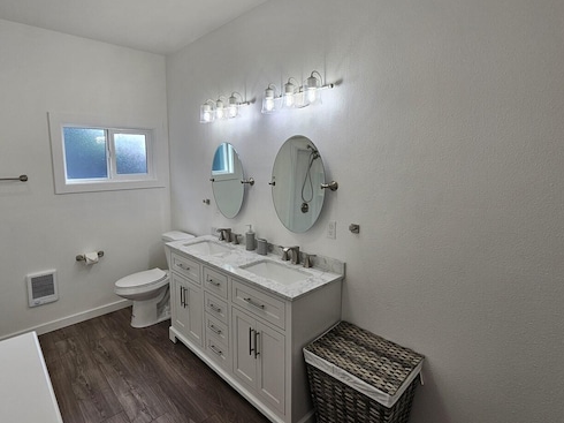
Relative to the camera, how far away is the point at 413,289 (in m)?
1.58

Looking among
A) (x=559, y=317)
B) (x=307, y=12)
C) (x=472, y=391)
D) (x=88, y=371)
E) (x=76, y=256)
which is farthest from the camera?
(x=76, y=256)

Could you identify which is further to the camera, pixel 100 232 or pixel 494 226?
pixel 100 232

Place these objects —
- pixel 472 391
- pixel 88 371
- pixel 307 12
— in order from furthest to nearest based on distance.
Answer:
1. pixel 88 371
2. pixel 307 12
3. pixel 472 391

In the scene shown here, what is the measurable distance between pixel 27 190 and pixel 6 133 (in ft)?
1.62

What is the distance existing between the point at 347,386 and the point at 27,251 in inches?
110

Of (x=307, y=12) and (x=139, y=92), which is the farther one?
(x=139, y=92)

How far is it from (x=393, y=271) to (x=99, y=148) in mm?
2969

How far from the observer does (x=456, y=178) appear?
1371 mm

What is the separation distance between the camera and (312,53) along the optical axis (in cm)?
183

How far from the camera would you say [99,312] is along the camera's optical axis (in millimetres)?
3038

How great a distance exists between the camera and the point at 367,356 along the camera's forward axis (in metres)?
1.59

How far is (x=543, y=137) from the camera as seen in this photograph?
3.75 ft

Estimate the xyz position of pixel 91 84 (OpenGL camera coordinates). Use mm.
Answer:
(-1832, 1224, -2708)

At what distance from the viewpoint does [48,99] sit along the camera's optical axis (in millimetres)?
2487

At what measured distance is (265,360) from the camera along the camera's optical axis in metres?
1.78

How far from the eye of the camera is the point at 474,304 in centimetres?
139

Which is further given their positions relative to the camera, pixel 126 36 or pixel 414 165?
pixel 126 36

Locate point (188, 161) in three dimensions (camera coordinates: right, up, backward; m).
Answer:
(-1.00, 0.54, -3.09)

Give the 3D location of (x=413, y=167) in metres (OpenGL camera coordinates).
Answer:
(0.67, 0.23, -1.50)

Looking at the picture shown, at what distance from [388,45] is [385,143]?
1.67 ft

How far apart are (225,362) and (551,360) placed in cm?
175

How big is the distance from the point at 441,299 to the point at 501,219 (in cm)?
47
